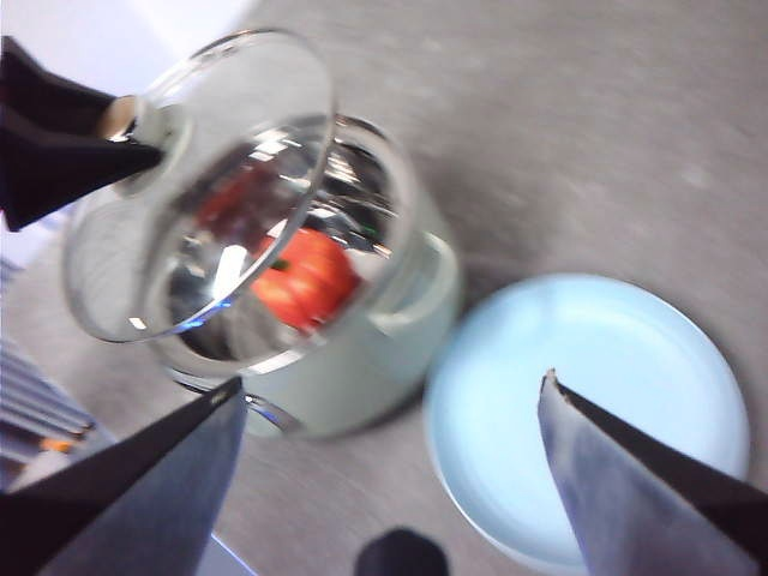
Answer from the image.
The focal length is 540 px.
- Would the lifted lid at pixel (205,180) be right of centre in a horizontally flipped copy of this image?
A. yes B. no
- A
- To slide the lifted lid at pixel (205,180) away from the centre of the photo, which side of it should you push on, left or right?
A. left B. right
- B
